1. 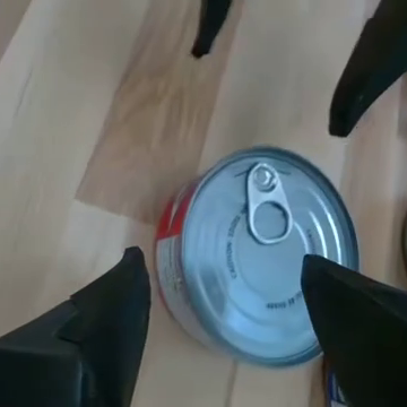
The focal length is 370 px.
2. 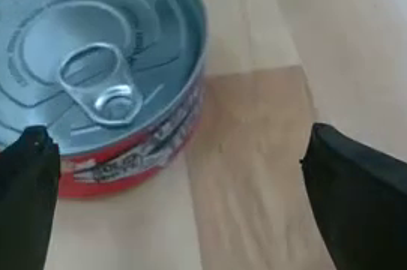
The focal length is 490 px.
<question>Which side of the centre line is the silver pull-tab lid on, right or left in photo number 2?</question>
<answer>left</answer>
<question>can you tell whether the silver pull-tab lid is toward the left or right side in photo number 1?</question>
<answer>right</answer>
